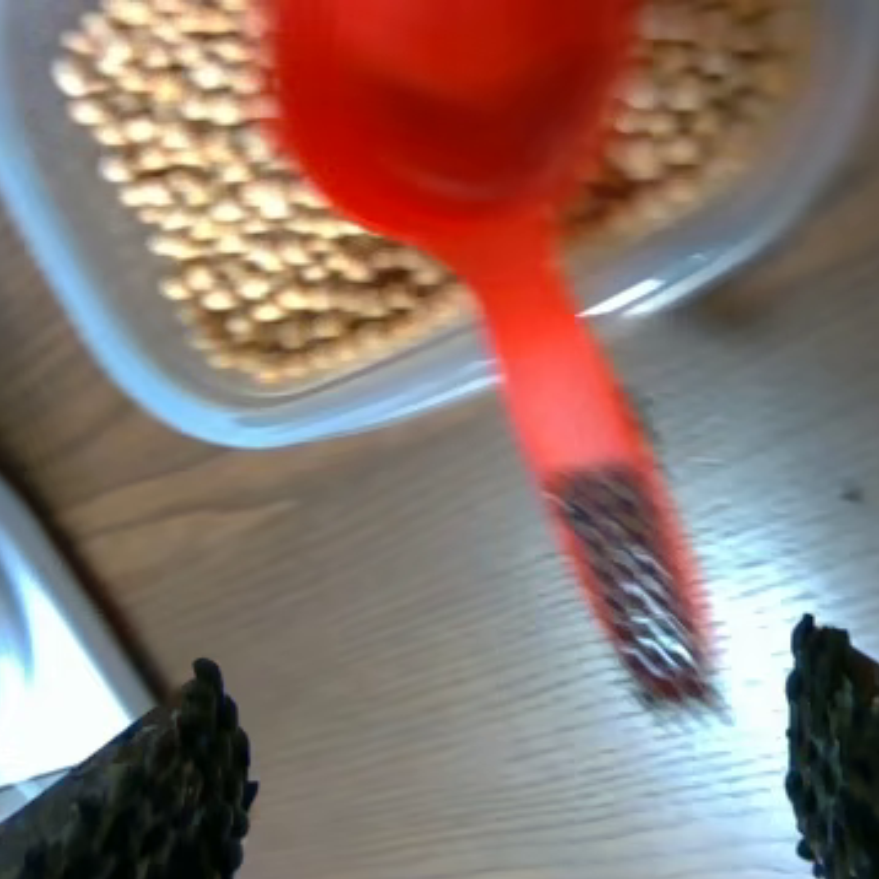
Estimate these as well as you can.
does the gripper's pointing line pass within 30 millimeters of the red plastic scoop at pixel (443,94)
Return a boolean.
false
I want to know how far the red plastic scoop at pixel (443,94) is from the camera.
147 millimeters
